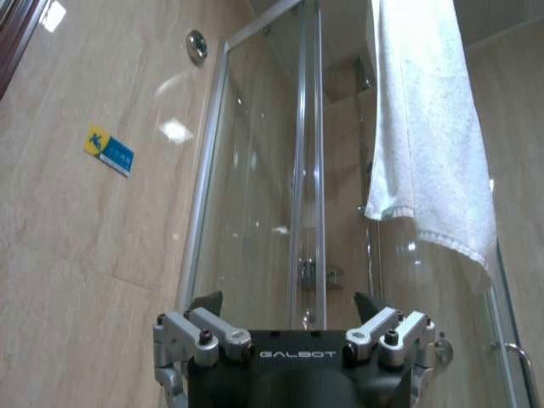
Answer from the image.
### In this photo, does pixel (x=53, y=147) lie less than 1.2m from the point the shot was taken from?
Yes

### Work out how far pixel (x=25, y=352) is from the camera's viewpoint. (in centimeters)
53.1cm

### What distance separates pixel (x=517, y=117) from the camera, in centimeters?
128.0cm

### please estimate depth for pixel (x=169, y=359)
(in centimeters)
14.4cm

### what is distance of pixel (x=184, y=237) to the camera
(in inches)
35.9in

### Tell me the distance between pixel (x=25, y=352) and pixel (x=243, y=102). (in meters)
0.861m

